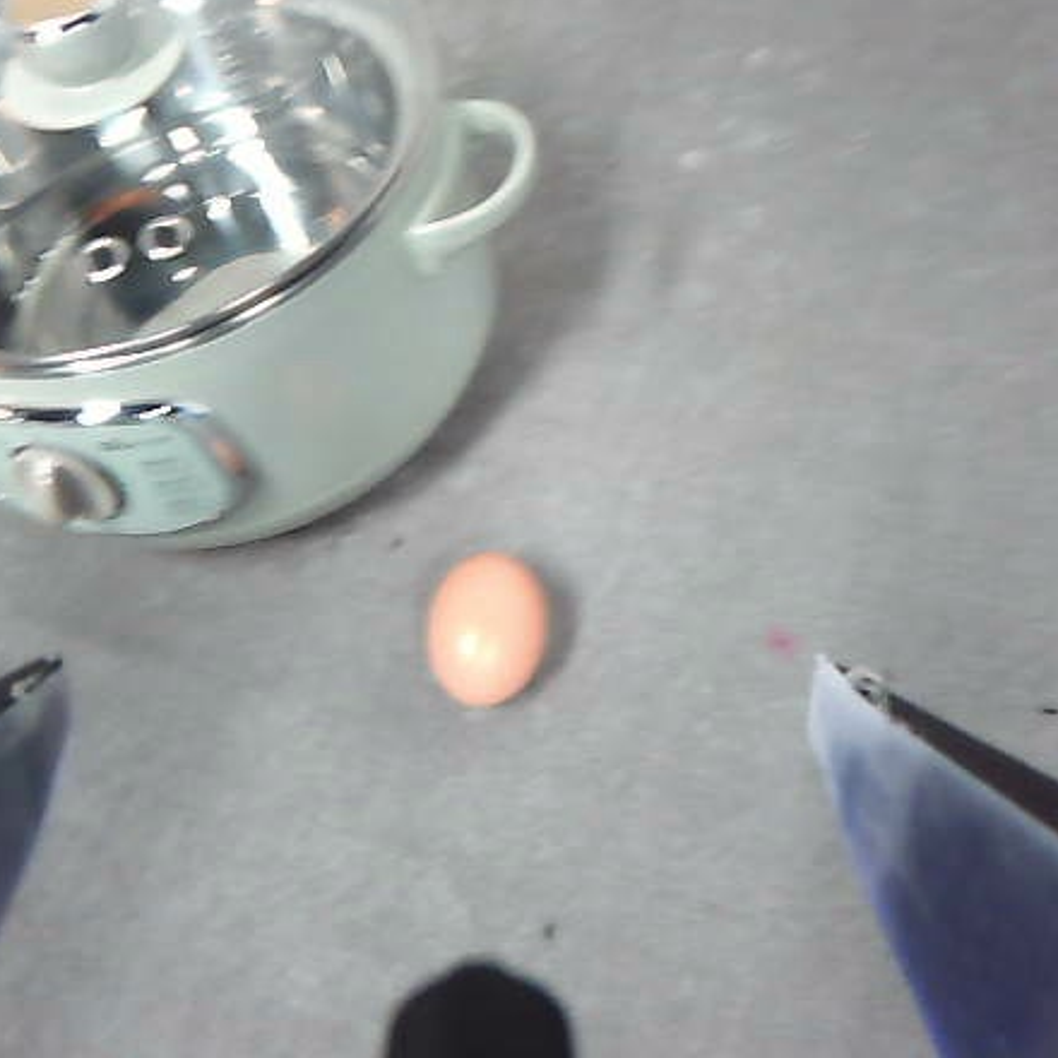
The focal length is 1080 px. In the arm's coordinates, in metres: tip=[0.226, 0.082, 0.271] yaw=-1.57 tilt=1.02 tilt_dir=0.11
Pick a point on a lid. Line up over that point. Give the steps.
Lid: pixel (123, 167)
Going straight down, the gripper lands at: (592, 1056)
Gap right in the image: about -0.187 m
Gap up in the image: about 0.350 m
Image right, in the arm's axes = (cos(yaw), sin(yaw)) = (cos(-1.57), sin(-1.57)) = (0.001, -1.000)
Image up, in the arm's axes = (-sin(yaw), cos(yaw)) = (1.000, 0.001)
Move = gap right * image right + gap up * image up = -0.187 * (0.001, -1.000) + 0.350 * (1.000, 0.001) = (0.350, 0.187) m
Target = tip + move = (0.226, 0.082) + (0.350, 0.187) = (0.576, 0.269) m
Length of the move = sqrt(0.350^2 + 0.187^2) = 0.397 m
Lined up to begin with (within 0.02 m)? 0.397 >= 0.02, so no
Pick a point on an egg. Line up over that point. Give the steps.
Egg: pixel (486, 623)
Going straight down, the gripper lands at: (592, 1056)
Gap right in the image: about -0.027 m
Gap up in the image: about 0.130 m
Image right, in the arm's axes = (cos(yaw), sin(yaw)) = (cos(-1.57), sin(-1.57)) = (0.001, -1.000)
Image up, in the arm's axes = (-sin(yaw), cos(yaw)) = (1.000, 0.001)
Move = gap right * image right + gap up * image up = -0.027 * (0.001, -1.000) + 0.130 * (1.000, 0.001) = (0.130, 0.027) m
Target = tip + move = (0.226, 0.082) + (0.130, 0.027) = (0.356, 0.109) m
Length of the move = sqrt(0.130^2 + 0.027^2) = 0.133 m
Lined up to begin with (within 0.02 m)? 0.133 >= 0.02, so no
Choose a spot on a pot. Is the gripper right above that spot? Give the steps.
Pot: pixel (167, 227)
Going straight down, the gripper lands at: (592, 1056)
Gap right in the image: about -0.175 m
Gap up in the image: about 0.339 m
Image right, in the arm's axes = (cos(yaw), sin(yaw)) = (cos(-1.57), sin(-1.57)) = (0.001, -1.000)
Image up, in the arm's axes = (-sin(yaw), cos(yaw)) = (1.000, 0.001)
Move = gap right * image right + gap up * image up = -0.175 * (0.001, -1.000) + 0.339 * (1.000, 0.001) = (0.339, 0.175) m
Target = tip + move = (0.226, 0.082) + (0.339, 0.175) = (0.565, 0.257) m
Length of the move = sqrt(0.339^2 + 0.175^2) = 0.382 m
Lined up (within 0.02 m)? 0.382 >= 0.02, so no
